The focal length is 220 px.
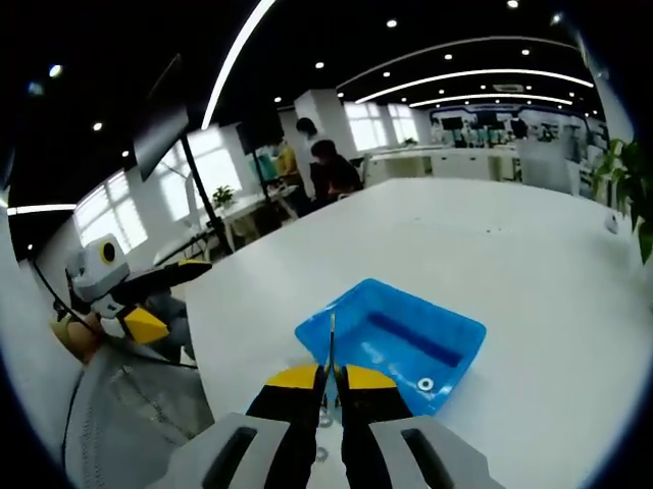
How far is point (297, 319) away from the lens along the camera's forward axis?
32.9 cm

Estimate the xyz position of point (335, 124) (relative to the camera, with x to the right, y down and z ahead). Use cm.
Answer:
(11.6, -271.1, 362.9)

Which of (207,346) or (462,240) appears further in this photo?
(462,240)

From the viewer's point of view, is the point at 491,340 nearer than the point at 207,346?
Yes

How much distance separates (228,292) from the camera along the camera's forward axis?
1.544 ft

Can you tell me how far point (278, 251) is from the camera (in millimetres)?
613

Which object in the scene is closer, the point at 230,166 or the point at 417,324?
the point at 417,324

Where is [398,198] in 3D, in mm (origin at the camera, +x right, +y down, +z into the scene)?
(266, -245, 773)

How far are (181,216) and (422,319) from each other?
4.299 meters

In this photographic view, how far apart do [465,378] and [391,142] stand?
662.0cm

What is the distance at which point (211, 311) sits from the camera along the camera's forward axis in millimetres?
418

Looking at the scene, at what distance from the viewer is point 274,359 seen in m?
0.266

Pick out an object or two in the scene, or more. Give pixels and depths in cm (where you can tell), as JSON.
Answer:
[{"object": "shallow blue plastic container", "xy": [449, 336], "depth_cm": 19.1}, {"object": "thin metal tweezers", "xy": [332, 341]}]

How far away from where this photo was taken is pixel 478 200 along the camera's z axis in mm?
566

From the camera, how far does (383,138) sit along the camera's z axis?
5246 millimetres

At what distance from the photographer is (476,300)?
250 millimetres

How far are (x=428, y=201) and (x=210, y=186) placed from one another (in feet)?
13.325

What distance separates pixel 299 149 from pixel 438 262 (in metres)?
4.734
